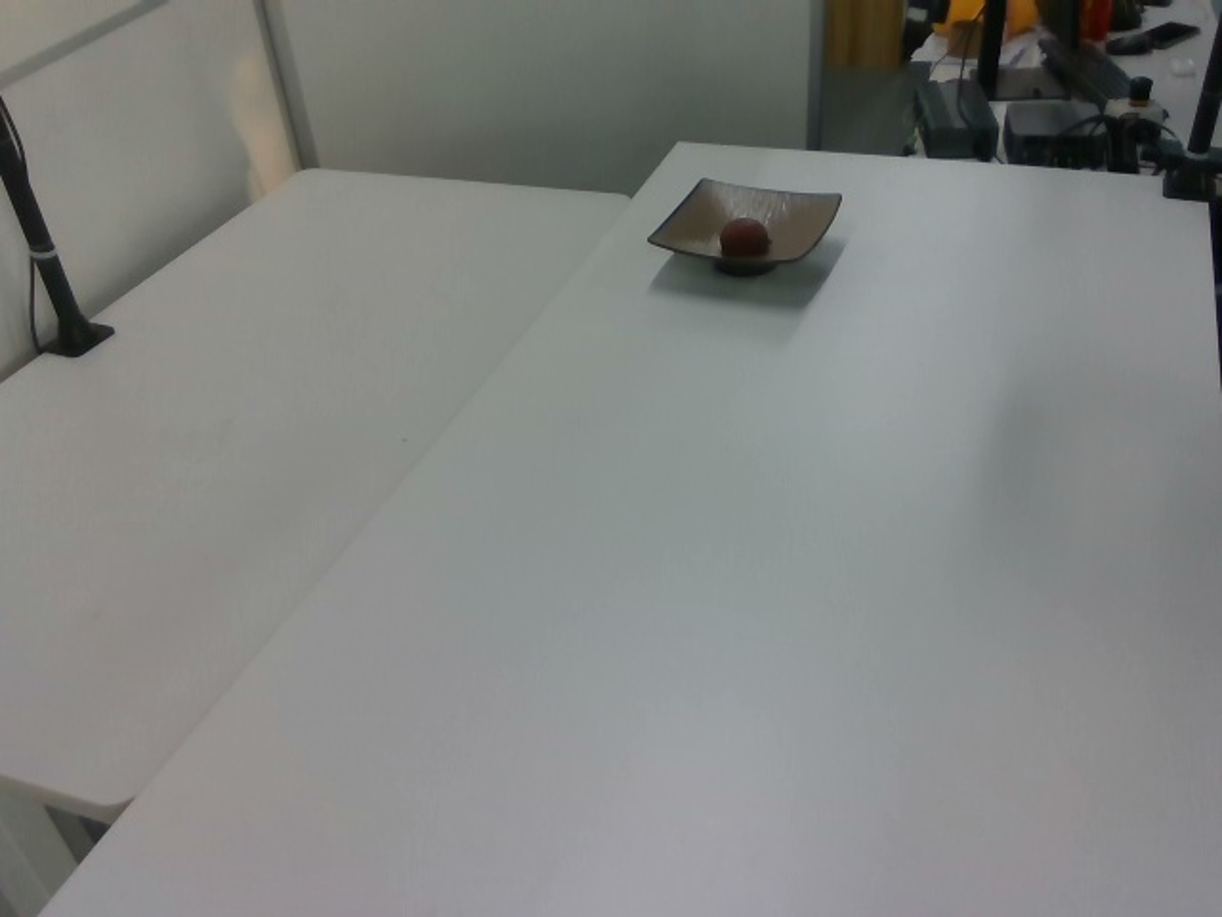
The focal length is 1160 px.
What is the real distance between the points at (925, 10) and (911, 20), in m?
0.01
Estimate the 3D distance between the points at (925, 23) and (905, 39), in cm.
2.1
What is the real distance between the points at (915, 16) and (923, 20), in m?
0.008
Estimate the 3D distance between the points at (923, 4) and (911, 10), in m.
0.02
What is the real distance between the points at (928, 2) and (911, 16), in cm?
3.0
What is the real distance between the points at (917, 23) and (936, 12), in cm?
10.1
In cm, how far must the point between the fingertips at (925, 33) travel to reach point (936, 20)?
4.4
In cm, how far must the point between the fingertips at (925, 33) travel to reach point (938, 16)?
4.4
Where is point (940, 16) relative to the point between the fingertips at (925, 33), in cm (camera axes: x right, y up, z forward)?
2.2, 2.7, 2.7
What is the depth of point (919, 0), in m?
1.04
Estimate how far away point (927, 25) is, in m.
1.07
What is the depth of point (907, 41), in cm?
107.9
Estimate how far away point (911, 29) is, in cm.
107.1
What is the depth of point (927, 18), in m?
1.07
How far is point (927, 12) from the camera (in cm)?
105.7
